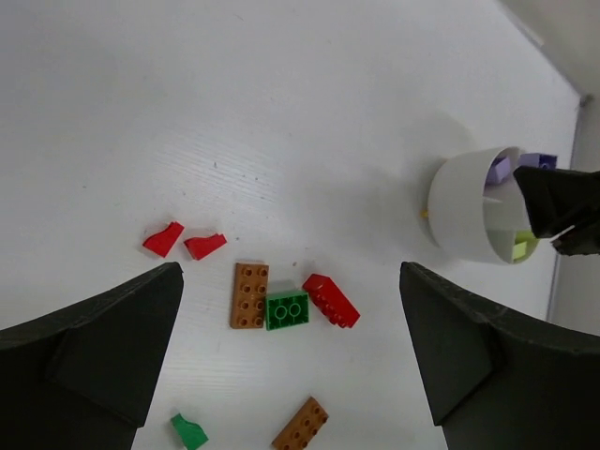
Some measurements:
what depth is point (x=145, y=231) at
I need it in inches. 12.4 in
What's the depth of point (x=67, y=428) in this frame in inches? 3.2 in
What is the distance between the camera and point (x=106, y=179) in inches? 11.8 in
